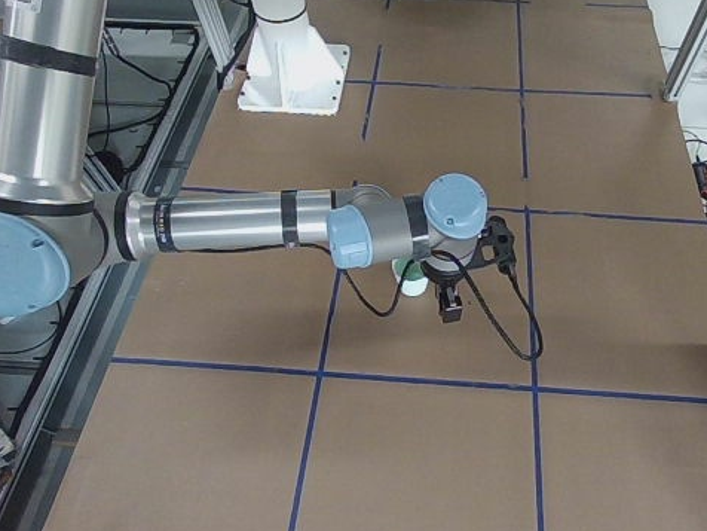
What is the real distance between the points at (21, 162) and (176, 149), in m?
2.021
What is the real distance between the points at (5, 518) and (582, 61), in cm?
211.2
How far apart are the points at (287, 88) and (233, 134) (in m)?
0.176
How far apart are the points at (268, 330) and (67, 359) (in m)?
1.169
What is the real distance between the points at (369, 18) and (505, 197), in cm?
75.9
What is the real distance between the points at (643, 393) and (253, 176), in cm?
95.7
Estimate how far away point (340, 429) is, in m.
0.968
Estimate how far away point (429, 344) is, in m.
1.056
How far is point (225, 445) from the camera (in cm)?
95.2
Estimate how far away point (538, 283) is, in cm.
113.6
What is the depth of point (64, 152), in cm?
57.9
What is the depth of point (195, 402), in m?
0.993
